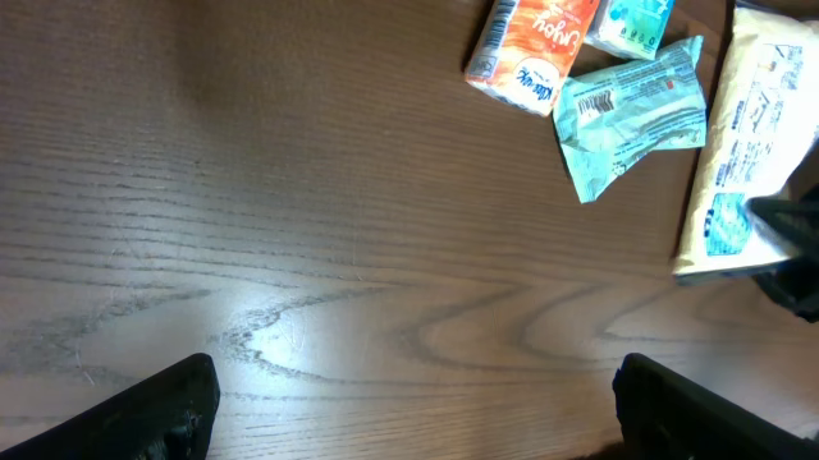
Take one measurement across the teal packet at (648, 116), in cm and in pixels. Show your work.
Actual size ~ 10.1 cm
Edge pixels: (560, 146), (703, 98)
Apparent size = sqrt((703 - 560)**2 + (146 - 98)**2) = 151 px
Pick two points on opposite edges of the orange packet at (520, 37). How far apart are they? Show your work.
Actual size ~ 5.4 cm
Edge pixels: (486, 23), (573, 60)
Apparent size = sqrt((573 - 486)**2 + (60 - 23)**2) = 95 px
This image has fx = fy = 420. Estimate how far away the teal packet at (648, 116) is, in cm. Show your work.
Distance = focal length * actual size / apparent size = 420 * 10.1 / 151 = 28.1 cm
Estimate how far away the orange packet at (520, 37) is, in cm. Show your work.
Distance = focal length * actual size / apparent size = 420 * 5.4 / 95 = 23.9 cm
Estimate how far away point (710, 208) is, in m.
0.35
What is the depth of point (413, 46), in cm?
22.8
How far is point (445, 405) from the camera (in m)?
0.33
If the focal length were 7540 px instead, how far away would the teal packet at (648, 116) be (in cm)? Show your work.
Distance = focal length * actual size / apparent size = 7540 * 10.1 / 151 = 504.3 cm
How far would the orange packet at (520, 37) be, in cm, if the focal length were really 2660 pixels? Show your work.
Distance = focal length * actual size / apparent size = 2660 * 5.4 / 95 = 151.2 cm
